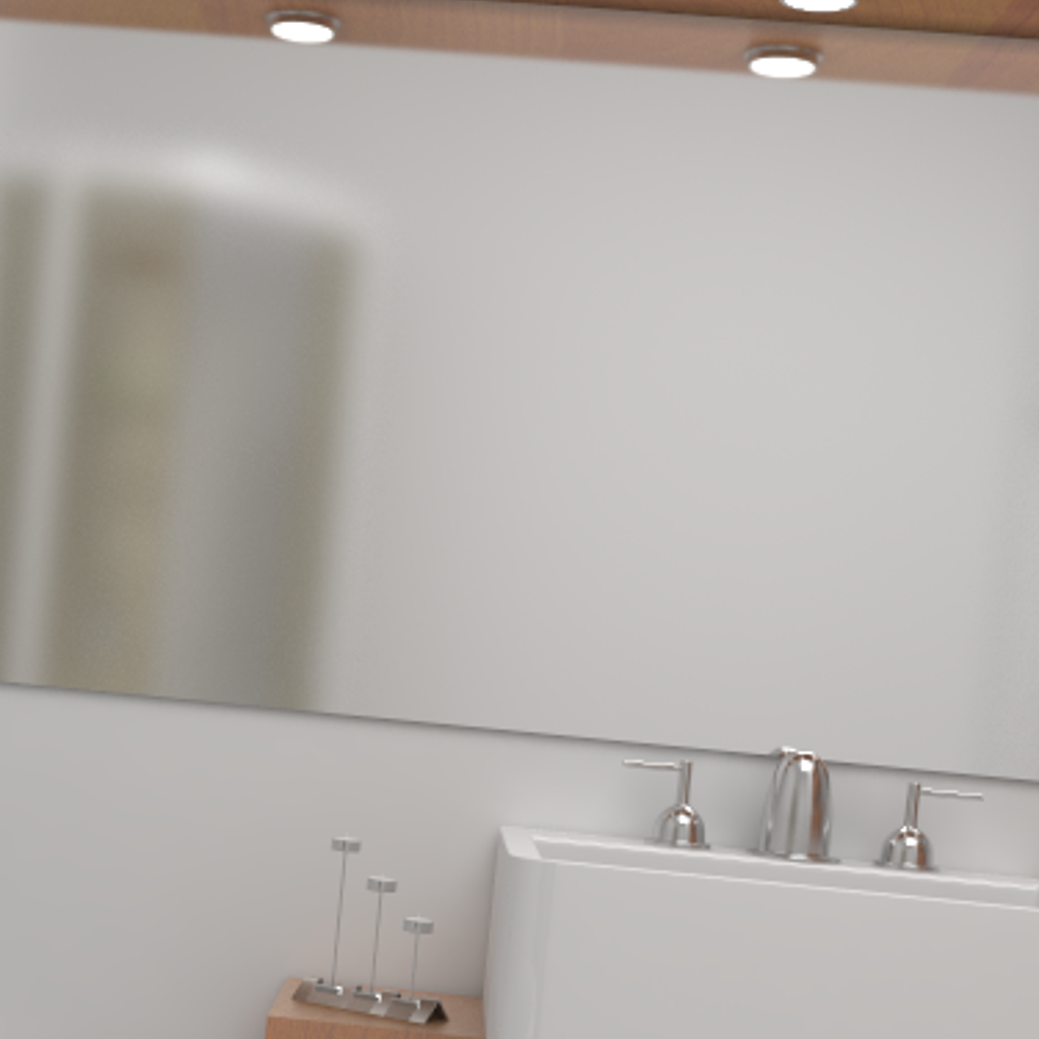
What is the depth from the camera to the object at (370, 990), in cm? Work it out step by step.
Edges: (376, 875), (377, 1018)
Real span across the line of sight ~ 16.5 cm
Span in the image = sqrt((377 - 376)**2 + (1018 - 875)**2) = 143 px
Focal length ~ 2450 px
Distance = focal length * real span / span in the image = 2450 * 16.5 / 143 = 282.7 cm
